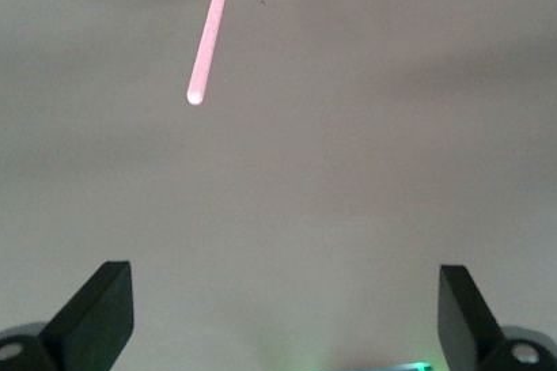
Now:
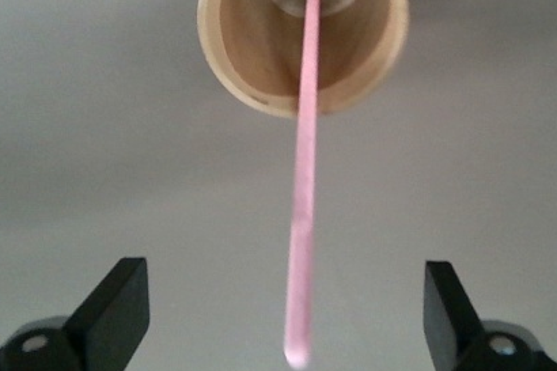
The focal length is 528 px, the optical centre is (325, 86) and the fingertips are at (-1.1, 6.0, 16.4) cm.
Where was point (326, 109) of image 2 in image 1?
out of view
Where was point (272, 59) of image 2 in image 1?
out of view
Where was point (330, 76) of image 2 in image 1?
out of view
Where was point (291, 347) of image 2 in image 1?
[191, 92]
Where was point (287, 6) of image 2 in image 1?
out of view
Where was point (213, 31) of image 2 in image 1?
out of view
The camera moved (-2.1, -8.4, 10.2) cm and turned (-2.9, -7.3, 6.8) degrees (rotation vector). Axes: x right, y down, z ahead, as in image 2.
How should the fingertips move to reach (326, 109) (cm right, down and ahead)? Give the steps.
In image 1: out of view, so can't triangulate
Estimated depth ≈ 21.7 cm
Right of the camera = (x - centre x) · depth / focal length = (326 - 325) · 21.7 / 528 = 0.0 cm
Down from the camera = (y - centre y) · depth / focal length = (109 - 86) · 21.7 / 528 = 0.9 cm
Offset = (right, down, depth) - fingertips = (0.0, 0.9, 21.7) - (-1.1, 6.0, 16.4) = (1.1, -5.1, 5.3) cm
Is that point where the fingertips would close? no
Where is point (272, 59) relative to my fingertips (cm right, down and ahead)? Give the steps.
In image 1: out of view, so can't triangulate
Estimated depth ≈ 25.2 cm
Right of the camera = (x - centre x) · depth / focal length = (272 - 325) · 25.2 / 528 = -2.5 cm
Down from the camera = (y - centre y) · depth / focal length = (59 - 86) · 25.2 / 528 = -1.3 cm
Offset = (right, down, depth) - fingertips = (-2.5, -1.3, 25.2) - (-1.1, 6.0, 16.4) = (-1.4, -7.3, 8.8) cm
Is that point where the fingertips would close? no
